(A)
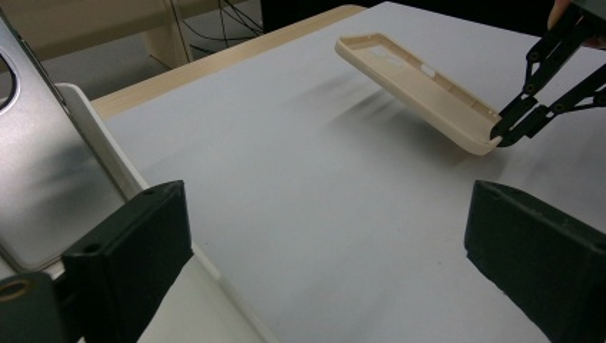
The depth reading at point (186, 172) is 11.2in.
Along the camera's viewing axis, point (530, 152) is 11.4in out.
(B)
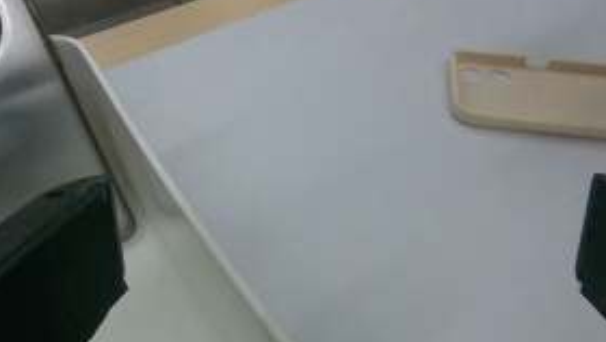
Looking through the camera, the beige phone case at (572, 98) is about 13.3in away.
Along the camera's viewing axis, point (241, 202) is 10.8in out.
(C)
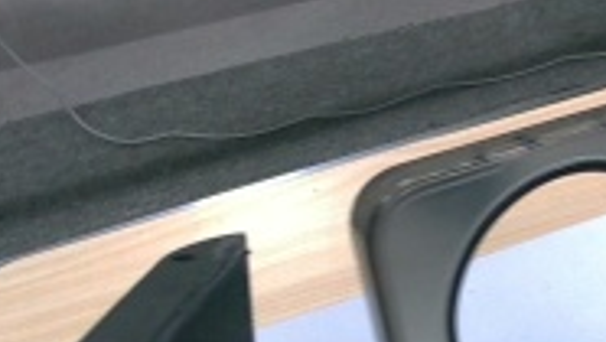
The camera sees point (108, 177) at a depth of 55.3in.
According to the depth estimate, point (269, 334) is 10.8in from the camera.
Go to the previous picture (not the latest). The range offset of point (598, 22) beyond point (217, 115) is 3.3in.
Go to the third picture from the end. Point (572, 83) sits 14.6in from the camera.
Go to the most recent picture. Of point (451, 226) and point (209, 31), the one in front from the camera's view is point (451, 226).
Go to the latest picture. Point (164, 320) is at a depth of 3.0in.
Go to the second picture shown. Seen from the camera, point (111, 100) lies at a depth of 7.5in.
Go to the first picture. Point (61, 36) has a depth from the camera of 50.7in.
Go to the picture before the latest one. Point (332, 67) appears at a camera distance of 14.5in.
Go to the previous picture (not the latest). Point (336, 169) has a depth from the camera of 11.5in.
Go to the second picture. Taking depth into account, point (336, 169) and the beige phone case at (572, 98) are 7.5in apart.
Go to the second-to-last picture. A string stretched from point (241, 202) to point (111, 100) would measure 4.1in.
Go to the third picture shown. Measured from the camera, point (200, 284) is 3.3in away.
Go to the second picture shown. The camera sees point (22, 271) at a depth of 2.5in.
